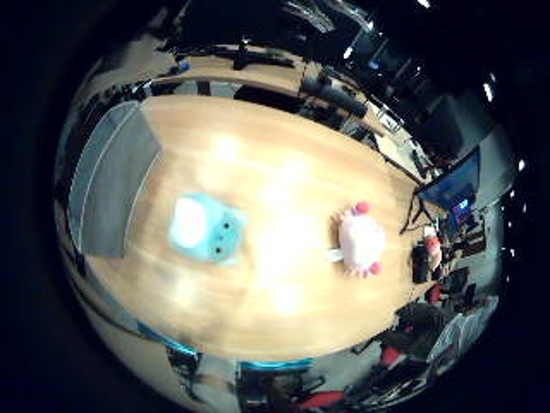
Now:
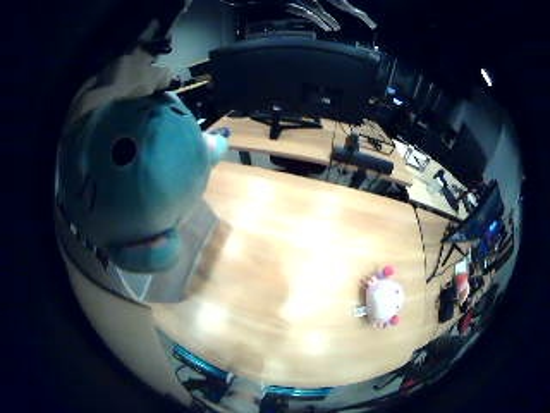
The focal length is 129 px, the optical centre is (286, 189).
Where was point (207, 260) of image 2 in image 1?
[150, 198]
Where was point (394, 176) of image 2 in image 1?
[366, 122]
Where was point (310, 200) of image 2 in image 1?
[273, 128]
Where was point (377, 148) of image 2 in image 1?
[350, 96]
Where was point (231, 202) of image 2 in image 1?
[180, 129]
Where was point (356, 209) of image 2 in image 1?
[325, 143]
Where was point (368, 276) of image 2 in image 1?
[339, 211]
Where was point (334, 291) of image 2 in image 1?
[302, 227]
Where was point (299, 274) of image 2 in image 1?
[258, 205]
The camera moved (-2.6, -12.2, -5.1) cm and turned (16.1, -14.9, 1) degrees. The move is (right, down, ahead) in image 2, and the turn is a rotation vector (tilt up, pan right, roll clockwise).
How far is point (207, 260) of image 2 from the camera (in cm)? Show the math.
Same point in image 1: (150, 198)
Lens distortion: too large to triangulate
Depth by eye: about 32.3 cm
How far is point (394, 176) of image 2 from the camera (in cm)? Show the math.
Same point in image 1: (366, 122)
Lens distortion: too large to triangulate
Depth by eye: about 48.8 cm
